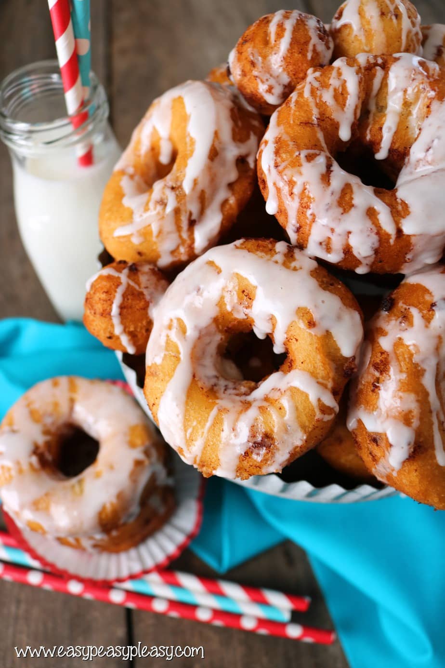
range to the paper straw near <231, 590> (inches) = 15.8
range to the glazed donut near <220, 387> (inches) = 12.8
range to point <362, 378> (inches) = 12.6
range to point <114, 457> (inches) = 15.4
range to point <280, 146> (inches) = 12.4
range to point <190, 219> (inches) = 13.5
